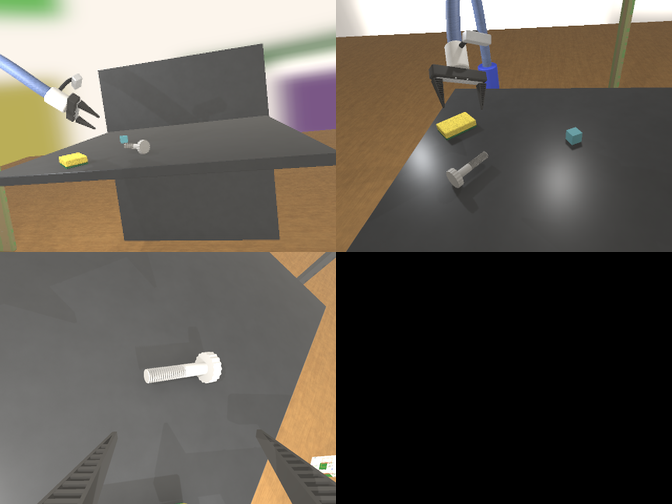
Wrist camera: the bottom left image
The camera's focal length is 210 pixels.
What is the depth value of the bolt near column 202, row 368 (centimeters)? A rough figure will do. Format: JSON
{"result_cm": 31}
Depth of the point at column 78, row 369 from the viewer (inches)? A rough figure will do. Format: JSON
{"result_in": 11}
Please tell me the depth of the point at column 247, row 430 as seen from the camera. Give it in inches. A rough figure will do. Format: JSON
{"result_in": 13}
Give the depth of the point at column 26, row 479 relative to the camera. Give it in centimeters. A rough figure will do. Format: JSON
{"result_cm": 21}
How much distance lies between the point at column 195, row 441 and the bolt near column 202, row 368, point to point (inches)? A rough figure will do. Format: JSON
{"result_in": 4}
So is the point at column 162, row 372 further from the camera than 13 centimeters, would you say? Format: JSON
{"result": true}
